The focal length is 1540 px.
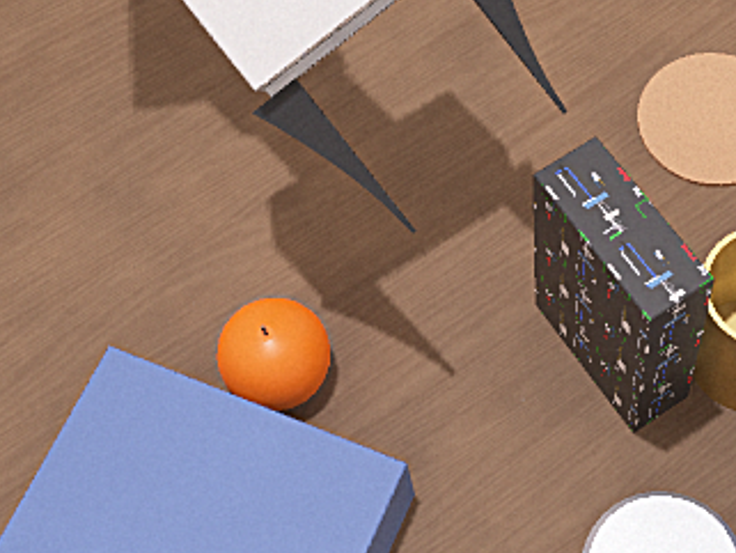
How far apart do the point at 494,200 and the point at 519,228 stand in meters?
0.024

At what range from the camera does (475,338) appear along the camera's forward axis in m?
0.895

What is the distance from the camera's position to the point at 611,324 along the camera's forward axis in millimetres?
780

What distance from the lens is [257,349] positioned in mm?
845

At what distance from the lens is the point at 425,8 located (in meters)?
0.998

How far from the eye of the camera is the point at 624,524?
0.805 metres

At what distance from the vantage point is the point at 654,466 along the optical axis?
2.794ft

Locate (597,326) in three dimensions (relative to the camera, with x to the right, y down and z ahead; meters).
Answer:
(0.120, 0.027, 0.806)

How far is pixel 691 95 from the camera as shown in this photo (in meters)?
0.945

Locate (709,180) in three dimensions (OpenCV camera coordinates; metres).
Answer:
(0.206, -0.058, 0.919)

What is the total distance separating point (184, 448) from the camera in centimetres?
82.7
